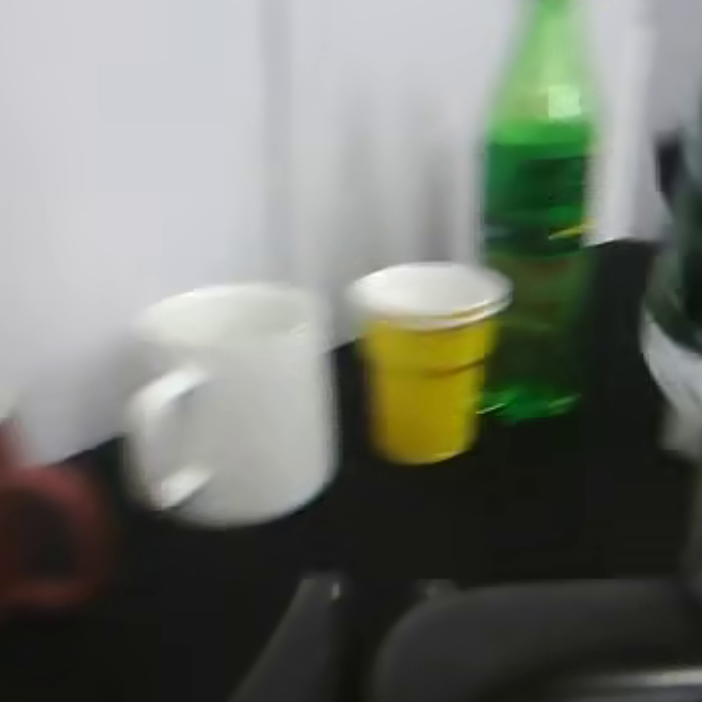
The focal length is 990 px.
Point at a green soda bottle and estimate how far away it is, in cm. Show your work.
Location: (541, 140)
Edges: (484, 182), (587, 184)
Span in the image = √((587 − 484)² + (184 − 182)²) = 103 px
Real span ≈ 5.6 cm
Depth = focal length × real span ÷ span in the image = 990 × 5.6 ÷ 103 = 53.8 cm
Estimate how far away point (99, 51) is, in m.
0.524
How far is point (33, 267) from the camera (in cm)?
51.9
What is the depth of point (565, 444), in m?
0.571
